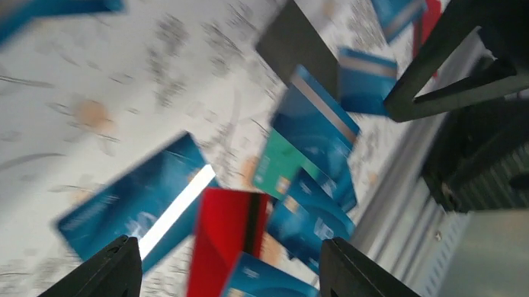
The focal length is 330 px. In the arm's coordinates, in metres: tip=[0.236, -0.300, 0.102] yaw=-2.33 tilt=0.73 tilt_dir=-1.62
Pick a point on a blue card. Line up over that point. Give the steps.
Blue card: pixel (137, 202)
Spot straight below the gripper: (132, 204)
Offset right in the picture ≈ 0.004 m
Offset up in the picture ≈ 0.001 m
Picture right, in the arm's axes = (cos(yaw), sin(yaw)) = (cos(-2.33), sin(-2.33)) = (-0.688, -0.725)
Picture up, in the arm's axes = (-sin(yaw), cos(yaw)) = (0.725, -0.688)
Move = offset right × picture right + offset up × picture up = 0.004 × (-0.688, -0.725) + 0.001 × (0.725, -0.688) = (-0.002, -0.004) m
Target = tip + move = (0.236, -0.300) + (-0.002, -0.004) = (0.234, -0.304) m
Length of the move = √((-0.002)² + (-0.004)²) = 0.004 m
Already lined up (within 0.02 m)? 0.004 < 0.02, so yes
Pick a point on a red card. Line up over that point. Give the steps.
Red card: pixel (225, 236)
Spot straight below the gripper: (132, 204)
Offset right in the picture ≈ 0.059 m
Offset up in the picture ≈ -0.027 m
Picture right, in the arm's axes = (cos(yaw), sin(yaw)) = (cos(-2.33), sin(-2.33)) = (-0.688, -0.725)
Picture up, in the arm's axes = (-sin(yaw), cos(yaw)) = (0.725, -0.688)
Move = offset right × picture right + offset up × picture up = 0.059 × (-0.688, -0.725) + (-0.027) × (0.725, -0.688) = (-0.060, -0.024) m
Target = tip + move = (0.236, -0.300) + (-0.060, -0.024) = (0.176, -0.324) m
Length of the move = √((-0.060)² + (-0.024)²) = 0.065 m
Already lined up (within 0.02 m)? 0.065 ≥ 0.02, so no
